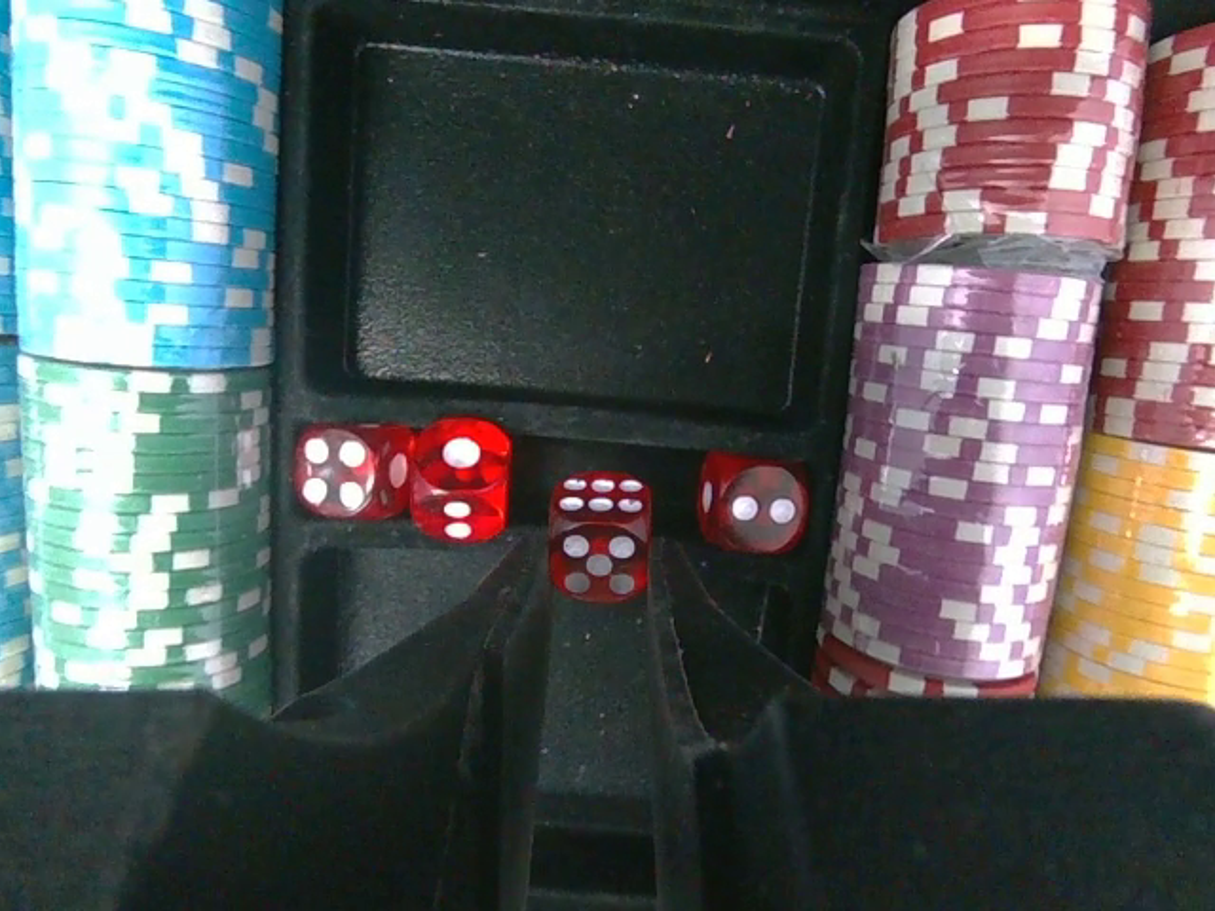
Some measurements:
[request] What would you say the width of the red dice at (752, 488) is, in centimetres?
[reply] About 2.0cm.
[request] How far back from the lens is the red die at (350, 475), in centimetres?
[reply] About 15.2cm.
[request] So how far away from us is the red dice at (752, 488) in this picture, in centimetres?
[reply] About 15.3cm.
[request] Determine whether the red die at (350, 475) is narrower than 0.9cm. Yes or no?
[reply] No.
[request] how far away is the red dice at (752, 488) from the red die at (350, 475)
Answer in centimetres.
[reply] About 7.4cm.
